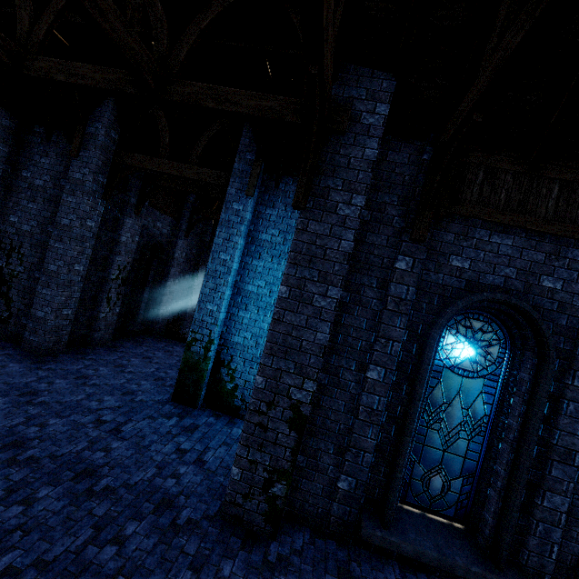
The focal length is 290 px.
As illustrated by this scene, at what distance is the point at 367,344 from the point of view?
5082mm

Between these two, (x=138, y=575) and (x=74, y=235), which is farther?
(x=74, y=235)

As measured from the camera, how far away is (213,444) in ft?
22.4

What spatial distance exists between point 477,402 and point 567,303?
2174mm

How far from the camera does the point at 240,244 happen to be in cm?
831

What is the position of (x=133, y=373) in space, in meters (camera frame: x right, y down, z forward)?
(-5.15, 2.75, 9.60)

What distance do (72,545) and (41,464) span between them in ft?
6.01

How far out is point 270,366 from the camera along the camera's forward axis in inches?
189

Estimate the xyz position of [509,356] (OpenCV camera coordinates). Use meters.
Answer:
(3.88, 1.18, 5.13)

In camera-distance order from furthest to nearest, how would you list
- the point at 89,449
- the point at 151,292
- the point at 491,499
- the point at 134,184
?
the point at 151,292 → the point at 134,184 → the point at 89,449 → the point at 491,499

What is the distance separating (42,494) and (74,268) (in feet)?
22.8

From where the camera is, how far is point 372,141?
186 inches

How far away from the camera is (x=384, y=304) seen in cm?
503

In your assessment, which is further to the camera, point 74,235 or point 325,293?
point 74,235

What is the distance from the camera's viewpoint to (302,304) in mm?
4766

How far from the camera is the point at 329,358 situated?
516 centimetres

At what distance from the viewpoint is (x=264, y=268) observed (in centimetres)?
846

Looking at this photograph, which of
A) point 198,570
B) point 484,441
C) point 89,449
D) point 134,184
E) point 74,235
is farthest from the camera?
point 134,184

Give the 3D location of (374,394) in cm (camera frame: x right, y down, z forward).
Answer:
(145, 179, 497)

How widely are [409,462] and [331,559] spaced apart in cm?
201

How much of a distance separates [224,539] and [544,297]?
20.8 feet

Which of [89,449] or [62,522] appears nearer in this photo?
[62,522]

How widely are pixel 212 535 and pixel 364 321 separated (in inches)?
162
